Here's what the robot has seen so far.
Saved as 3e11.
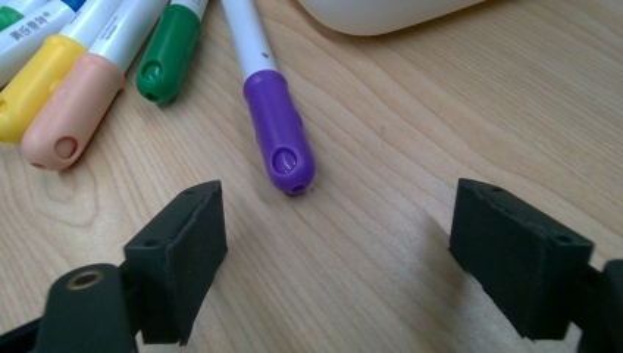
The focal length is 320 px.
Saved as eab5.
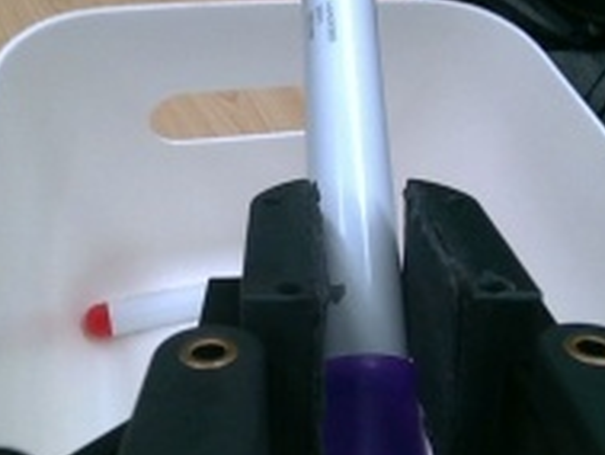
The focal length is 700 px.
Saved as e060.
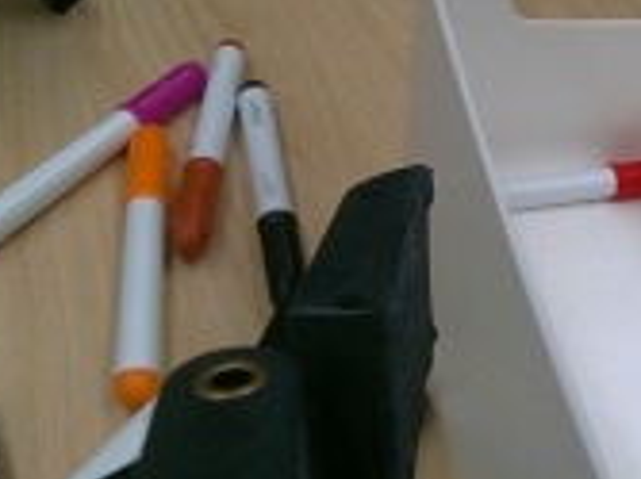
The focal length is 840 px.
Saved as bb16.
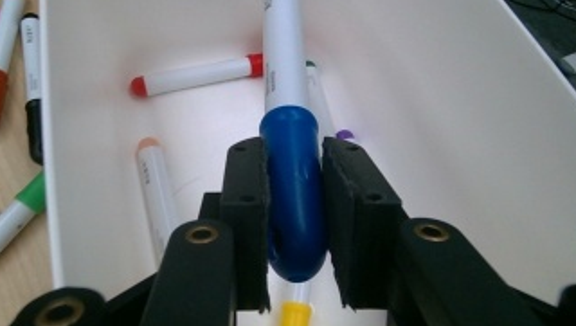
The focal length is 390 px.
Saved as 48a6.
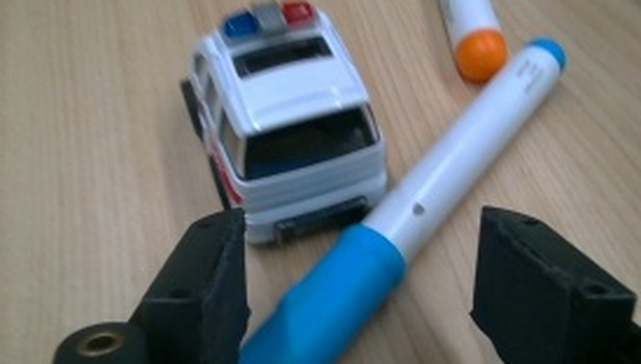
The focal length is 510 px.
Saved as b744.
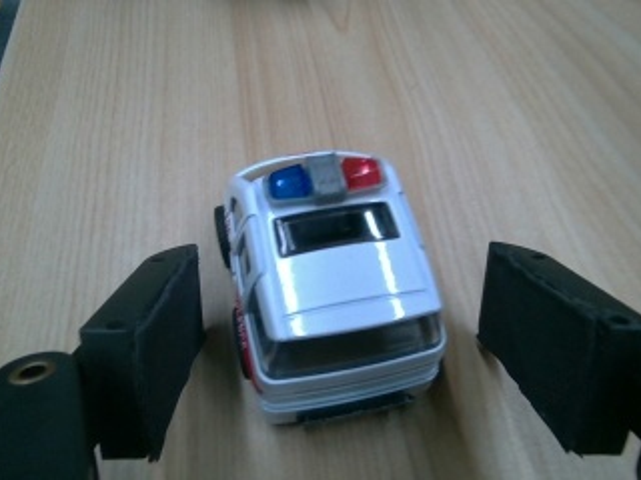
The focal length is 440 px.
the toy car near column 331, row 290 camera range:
70 mm
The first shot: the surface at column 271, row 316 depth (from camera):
93 mm
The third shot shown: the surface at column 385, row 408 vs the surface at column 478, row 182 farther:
the surface at column 478, row 182
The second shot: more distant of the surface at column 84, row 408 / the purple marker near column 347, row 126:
the surface at column 84, row 408
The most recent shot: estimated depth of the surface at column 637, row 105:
153 mm
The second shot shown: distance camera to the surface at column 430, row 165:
286 mm
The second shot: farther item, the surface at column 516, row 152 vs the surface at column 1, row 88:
the surface at column 516, row 152
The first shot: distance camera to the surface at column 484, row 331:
91 mm
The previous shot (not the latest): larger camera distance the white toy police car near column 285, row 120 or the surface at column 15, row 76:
the surface at column 15, row 76
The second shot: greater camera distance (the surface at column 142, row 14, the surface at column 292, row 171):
the surface at column 292, row 171
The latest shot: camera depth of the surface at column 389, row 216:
77 mm
